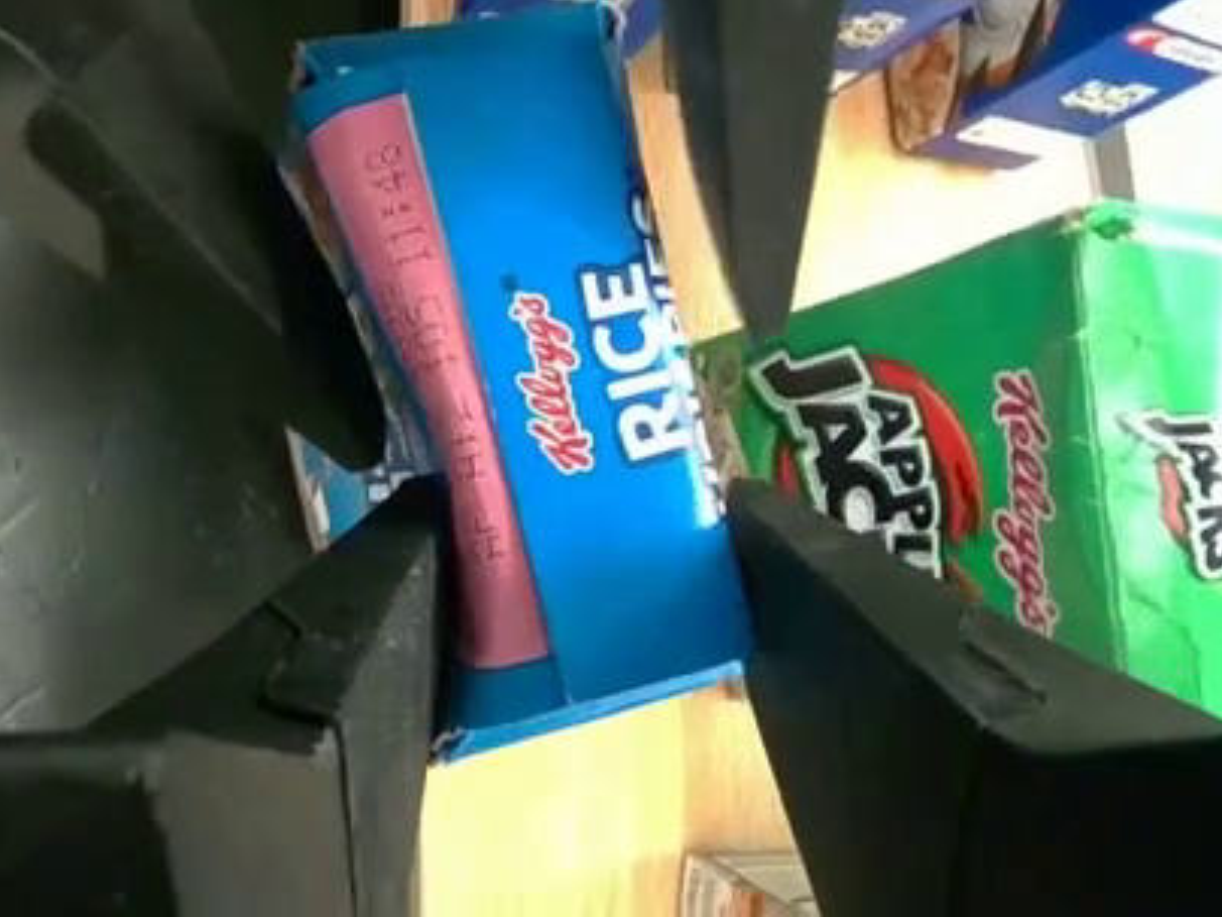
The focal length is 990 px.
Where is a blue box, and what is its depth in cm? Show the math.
Location: (506, 83)
Endpoints: (446, 25), (601, 716)
Size in pixels = sqrt((601 - 446)^2 + (716 - 25)^2) = 708 px
Real size: about 6.6 cm
Distance from the camera = focal length * real size / size in pixels = 990 * 6.6 / 708 = 9.2 cm
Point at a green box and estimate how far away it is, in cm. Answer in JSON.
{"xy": [1029, 407], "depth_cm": 13.1}
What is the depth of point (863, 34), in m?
0.215
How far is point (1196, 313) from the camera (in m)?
0.122
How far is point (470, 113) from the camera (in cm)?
9.1
